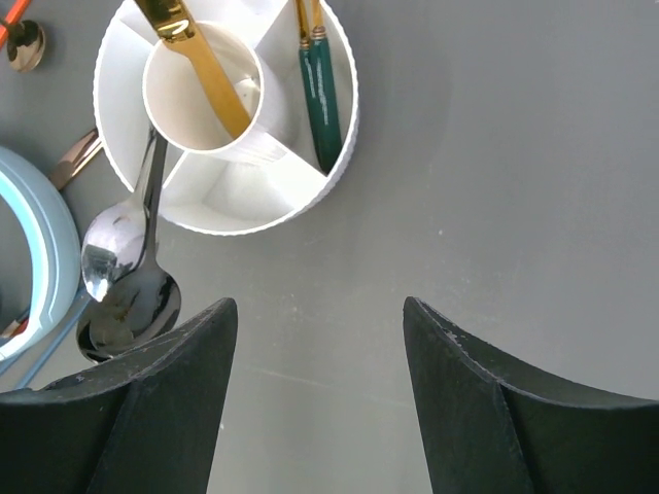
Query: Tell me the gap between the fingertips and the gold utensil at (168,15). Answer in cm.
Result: ~14.5cm.
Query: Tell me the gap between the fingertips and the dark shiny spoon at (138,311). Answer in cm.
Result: ~8.9cm.
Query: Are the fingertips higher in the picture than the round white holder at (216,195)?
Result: No.
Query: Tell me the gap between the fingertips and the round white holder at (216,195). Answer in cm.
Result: ~17.7cm.
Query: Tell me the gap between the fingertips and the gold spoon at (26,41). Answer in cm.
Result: ~34.2cm.
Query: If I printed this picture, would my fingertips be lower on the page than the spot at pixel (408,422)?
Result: No.
